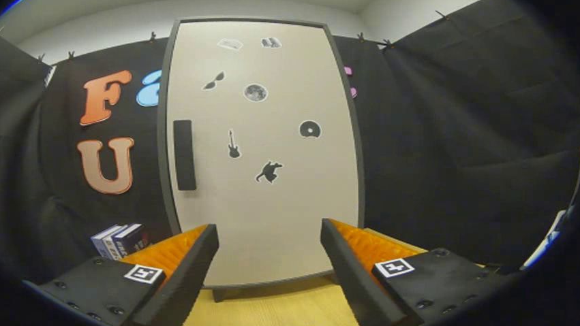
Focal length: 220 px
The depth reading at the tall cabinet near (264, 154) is 400 mm.
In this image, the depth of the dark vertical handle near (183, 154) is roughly 326 mm.
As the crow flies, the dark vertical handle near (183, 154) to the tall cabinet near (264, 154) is 142 mm.
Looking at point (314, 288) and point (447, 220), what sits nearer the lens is point (314, 288).
